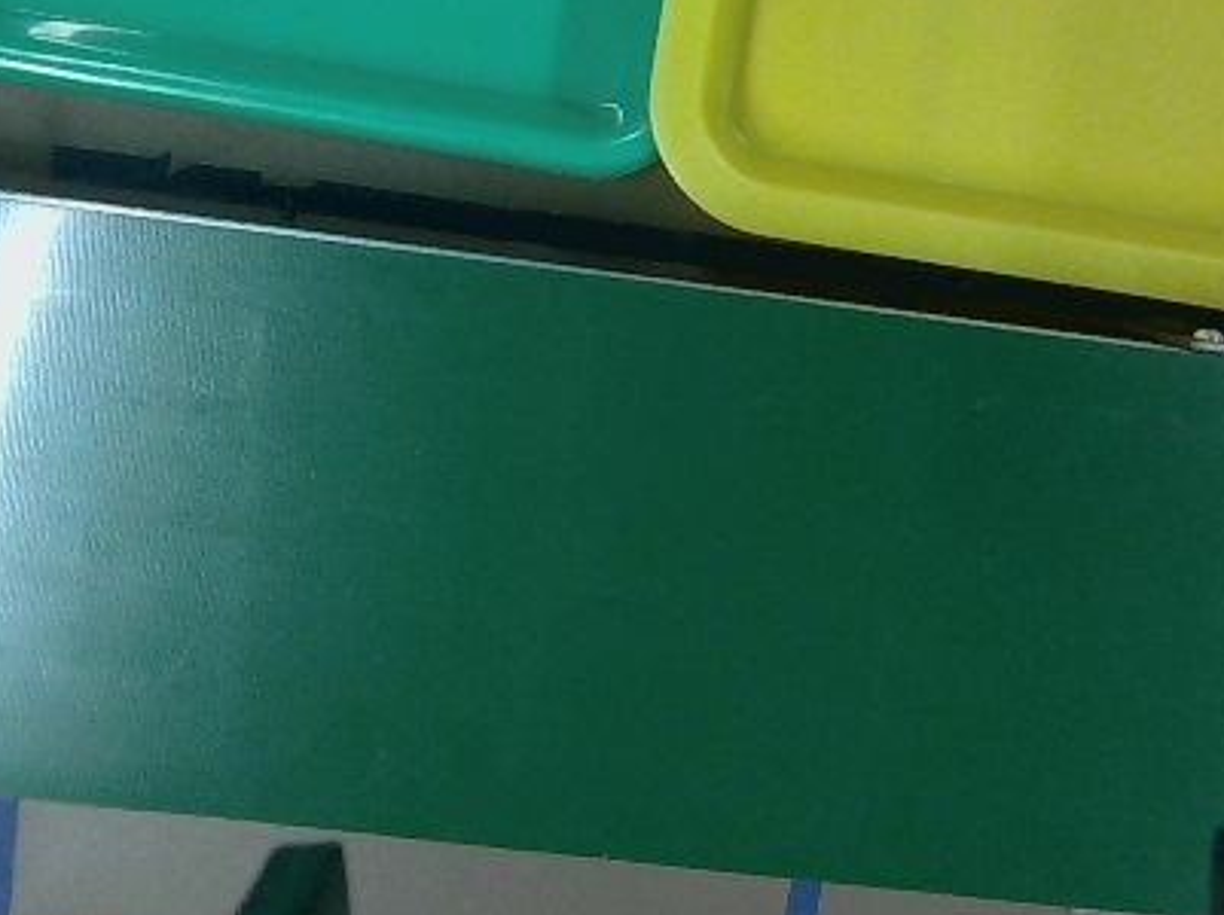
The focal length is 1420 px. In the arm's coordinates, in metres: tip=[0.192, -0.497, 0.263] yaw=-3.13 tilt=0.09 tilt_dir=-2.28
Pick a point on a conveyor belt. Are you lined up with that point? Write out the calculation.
Conveyor belt: at (602, 541)
Going straight down, the gripper lands at: (671, 551)
Offset right in the picture ≈ -0.018 m
Offset up in the picture ≈ 0.003 m
Picture right, in the arm's axes = (cos(yaw), sin(yaw)) = (cos(-3.13), sin(-3.13)) = (-1.000, -0.012)
Picture up, in the arm's axes = (-sin(yaw), cos(yaw)) = (0.012, -1.000)
Move = offset right × picture right + offset up × picture up = -0.018 × (-1.000, -0.012) + 0.003 × (0.012, -1.000) = (0.018, -0.003) m
Goal = tip + move = (0.192, -0.497) + (0.018, -0.003) = (0.210, -0.500) m
Length of the move = √(0.018² + (-0.003)²) = 0.018 m
Lined up (within 0.02 m)? 0.018 < 0.02, so yes
